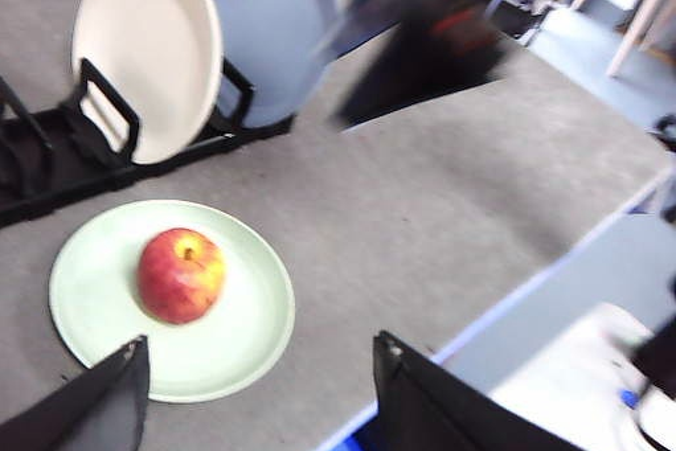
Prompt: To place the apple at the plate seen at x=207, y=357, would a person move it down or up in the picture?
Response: down

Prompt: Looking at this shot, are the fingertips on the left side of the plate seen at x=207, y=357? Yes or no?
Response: no

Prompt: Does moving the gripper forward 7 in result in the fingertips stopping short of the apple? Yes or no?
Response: yes

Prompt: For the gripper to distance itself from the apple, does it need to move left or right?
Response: right

